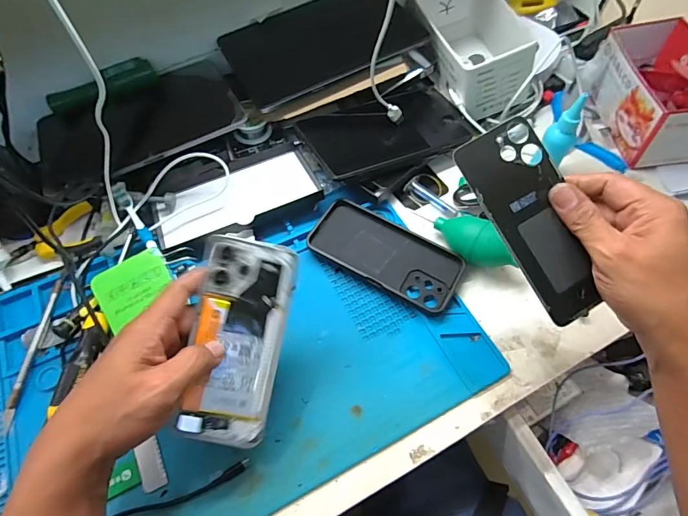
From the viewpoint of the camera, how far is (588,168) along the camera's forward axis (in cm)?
55.5

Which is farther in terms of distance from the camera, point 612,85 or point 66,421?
point 612,85

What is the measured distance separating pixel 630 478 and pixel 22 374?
0.630m

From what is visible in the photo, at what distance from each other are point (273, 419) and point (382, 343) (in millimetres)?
131

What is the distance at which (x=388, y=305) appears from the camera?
44.4cm

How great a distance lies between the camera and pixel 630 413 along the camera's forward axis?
424 mm

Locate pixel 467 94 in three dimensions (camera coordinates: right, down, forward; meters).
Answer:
(0.164, -0.217, 0.537)

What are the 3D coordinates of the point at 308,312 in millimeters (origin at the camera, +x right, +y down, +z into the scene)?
(-39, 60, 444)

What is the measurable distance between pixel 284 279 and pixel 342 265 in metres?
0.118

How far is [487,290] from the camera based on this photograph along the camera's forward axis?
0.454m

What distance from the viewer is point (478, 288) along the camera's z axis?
0.454m

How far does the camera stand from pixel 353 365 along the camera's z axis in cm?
41.0

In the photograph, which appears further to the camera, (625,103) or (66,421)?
(625,103)

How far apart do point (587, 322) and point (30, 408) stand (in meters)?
0.569

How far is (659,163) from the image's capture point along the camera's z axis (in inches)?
20.89

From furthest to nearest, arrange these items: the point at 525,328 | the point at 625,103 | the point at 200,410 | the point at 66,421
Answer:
the point at 625,103, the point at 525,328, the point at 200,410, the point at 66,421

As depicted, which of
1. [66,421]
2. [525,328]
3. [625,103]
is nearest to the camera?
[66,421]

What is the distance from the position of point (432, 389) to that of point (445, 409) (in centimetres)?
2.1

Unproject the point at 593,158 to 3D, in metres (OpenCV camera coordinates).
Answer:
(0.338, -0.136, 0.550)

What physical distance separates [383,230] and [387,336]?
0.126 metres

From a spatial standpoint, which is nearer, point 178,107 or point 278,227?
point 278,227

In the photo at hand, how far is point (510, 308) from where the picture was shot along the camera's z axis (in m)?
0.445

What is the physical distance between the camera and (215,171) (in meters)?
0.526
